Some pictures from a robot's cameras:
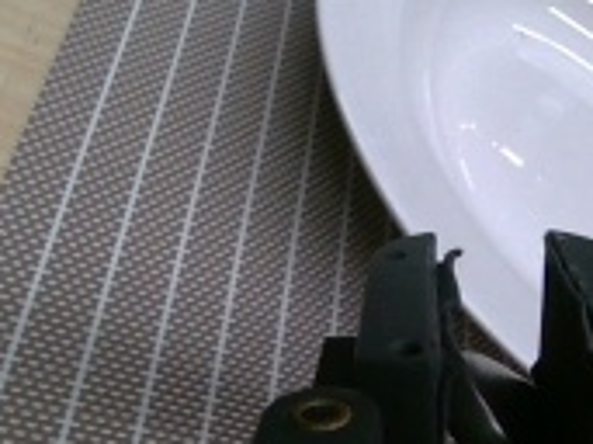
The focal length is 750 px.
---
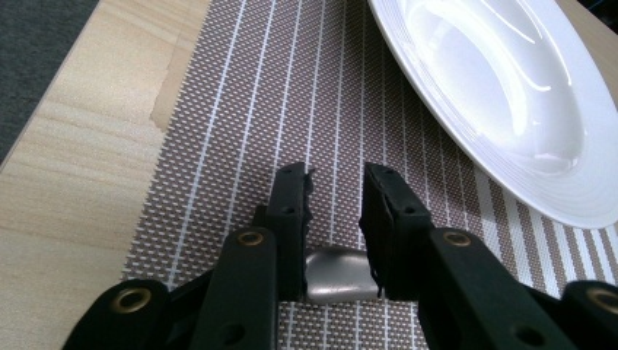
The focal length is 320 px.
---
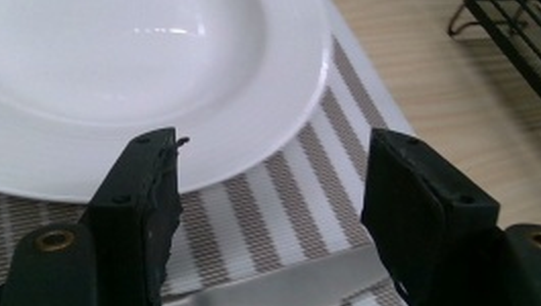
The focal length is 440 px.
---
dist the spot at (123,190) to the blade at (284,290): 11.2 cm
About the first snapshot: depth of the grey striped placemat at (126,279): 16.5 cm
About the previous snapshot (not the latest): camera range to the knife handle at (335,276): 8.9 cm
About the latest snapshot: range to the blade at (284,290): 17.2 cm
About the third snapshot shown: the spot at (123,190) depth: 7.6 cm
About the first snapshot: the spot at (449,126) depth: 22.2 cm
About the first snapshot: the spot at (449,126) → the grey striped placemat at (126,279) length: 10.7 cm
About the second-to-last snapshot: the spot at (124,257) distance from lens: 8.6 cm
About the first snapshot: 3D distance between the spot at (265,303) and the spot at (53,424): 5.1 cm
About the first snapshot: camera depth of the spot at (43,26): 18.9 cm
